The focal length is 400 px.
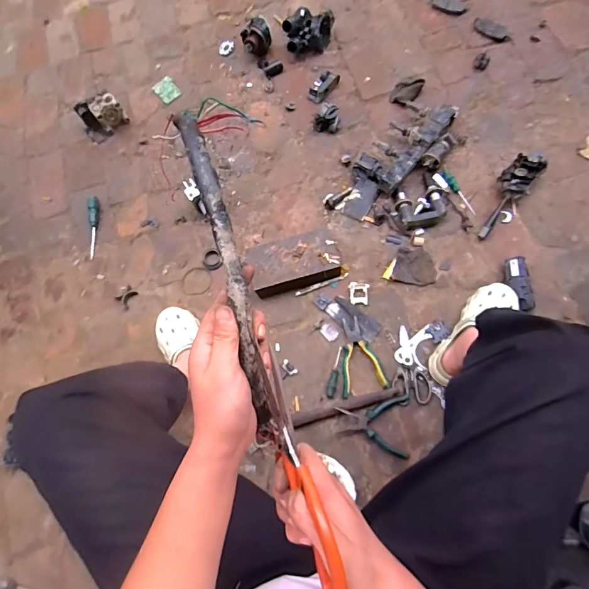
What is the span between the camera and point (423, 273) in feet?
3.188

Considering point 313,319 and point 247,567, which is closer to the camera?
point 247,567

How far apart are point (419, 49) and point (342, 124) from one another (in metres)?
0.328

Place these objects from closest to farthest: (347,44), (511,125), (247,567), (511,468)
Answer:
(511,468) → (247,567) → (511,125) → (347,44)

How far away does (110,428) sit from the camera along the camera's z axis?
57.3 centimetres

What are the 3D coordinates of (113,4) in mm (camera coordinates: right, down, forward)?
(-646, -1033, 1427)

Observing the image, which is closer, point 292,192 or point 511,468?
point 511,468

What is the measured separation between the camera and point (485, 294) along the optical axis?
89.4 cm

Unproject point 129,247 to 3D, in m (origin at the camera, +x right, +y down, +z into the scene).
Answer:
(-0.469, -0.133, 1.139)

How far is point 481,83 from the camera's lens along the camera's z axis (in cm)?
111.6

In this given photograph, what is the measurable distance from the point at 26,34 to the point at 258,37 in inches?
34.22

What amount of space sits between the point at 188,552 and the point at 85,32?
165.8cm

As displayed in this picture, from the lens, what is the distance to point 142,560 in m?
0.328

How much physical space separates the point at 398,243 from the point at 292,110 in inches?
19.96

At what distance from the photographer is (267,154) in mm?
1139

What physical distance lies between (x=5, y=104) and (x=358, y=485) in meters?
1.567

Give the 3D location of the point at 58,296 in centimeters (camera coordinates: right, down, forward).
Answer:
(-65.2, 0.4, 110.3)

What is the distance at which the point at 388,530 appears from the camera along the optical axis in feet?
1.559

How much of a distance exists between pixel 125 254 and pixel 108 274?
7.2 cm

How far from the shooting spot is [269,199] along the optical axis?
1110 millimetres

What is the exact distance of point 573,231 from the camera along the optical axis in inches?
37.80

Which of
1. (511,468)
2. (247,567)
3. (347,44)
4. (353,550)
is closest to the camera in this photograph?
(353,550)

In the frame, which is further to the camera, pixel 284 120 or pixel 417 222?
pixel 284 120
